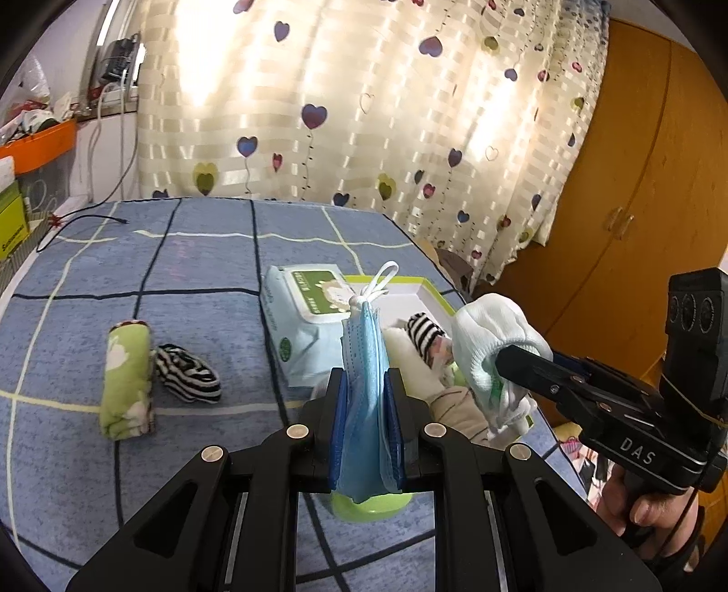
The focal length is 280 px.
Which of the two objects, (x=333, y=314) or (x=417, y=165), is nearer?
(x=333, y=314)

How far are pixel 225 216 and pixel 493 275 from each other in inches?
37.91

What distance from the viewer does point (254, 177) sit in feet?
1.772

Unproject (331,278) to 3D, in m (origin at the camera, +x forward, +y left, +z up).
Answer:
(0.306, 0.033, 0.029)

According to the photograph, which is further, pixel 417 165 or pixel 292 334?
pixel 417 165

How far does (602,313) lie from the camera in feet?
2.287

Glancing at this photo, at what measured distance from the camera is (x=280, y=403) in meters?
0.243

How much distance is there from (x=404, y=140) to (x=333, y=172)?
0.681 ft

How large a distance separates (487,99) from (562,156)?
0.340m

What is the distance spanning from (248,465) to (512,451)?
7.5cm

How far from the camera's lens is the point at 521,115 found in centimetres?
61.0

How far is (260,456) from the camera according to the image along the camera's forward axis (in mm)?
66

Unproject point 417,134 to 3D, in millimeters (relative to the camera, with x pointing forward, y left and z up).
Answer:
(614, -142, 439)

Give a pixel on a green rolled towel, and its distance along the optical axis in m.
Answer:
(125, 374), 0.168 m

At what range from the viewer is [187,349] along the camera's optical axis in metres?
0.248

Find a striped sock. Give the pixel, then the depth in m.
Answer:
(189, 376), 0.197 m

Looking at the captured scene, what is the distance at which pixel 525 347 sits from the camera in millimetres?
136

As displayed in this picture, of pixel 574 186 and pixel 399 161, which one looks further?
pixel 574 186

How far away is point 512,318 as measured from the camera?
147 mm
